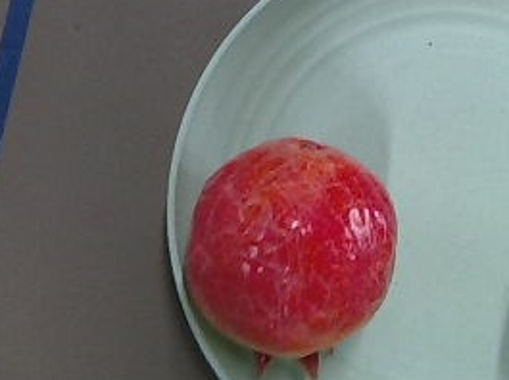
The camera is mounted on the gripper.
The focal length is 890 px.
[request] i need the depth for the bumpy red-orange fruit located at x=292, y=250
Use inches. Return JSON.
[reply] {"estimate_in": 11.7}
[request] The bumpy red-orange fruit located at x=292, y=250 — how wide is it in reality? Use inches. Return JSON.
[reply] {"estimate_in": 3.0}
